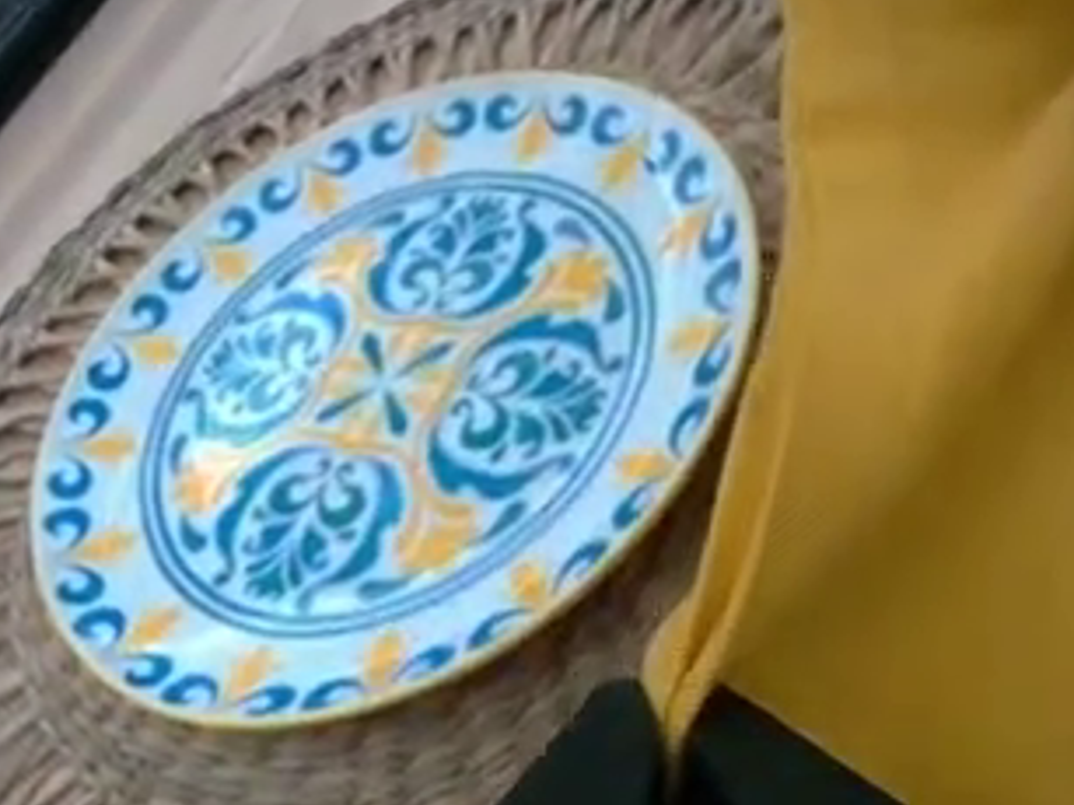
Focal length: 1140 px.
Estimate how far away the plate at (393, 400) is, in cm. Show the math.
True size ≈ 20.4 cm
Opposite edges: (81, 657), (712, 141)
Apparent size = √((712 − 81)² + (657 − 141)²) = 815 px
Depth = focal length × true size ÷ apparent size = 1140 × 20.4 ÷ 815 = 28.5 cm
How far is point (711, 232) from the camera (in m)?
0.28
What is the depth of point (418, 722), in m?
0.25
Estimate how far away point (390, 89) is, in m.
0.40
